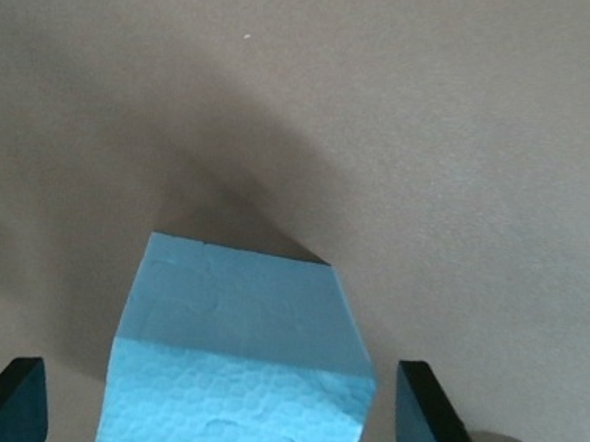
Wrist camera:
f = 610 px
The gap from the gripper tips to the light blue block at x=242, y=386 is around 1.5 in.
